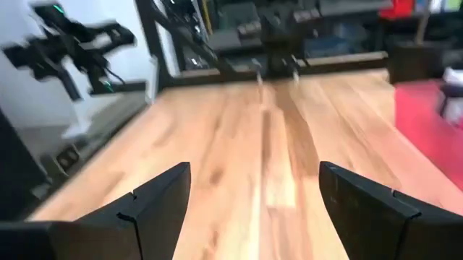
### Please report the left/right offset of the pink tray at pixel (436,137) from the gripper. Use millimeters.
243 mm right

### How far does the camera sit from the pink tray at pixel (436,137) in millimeters?
~294 mm

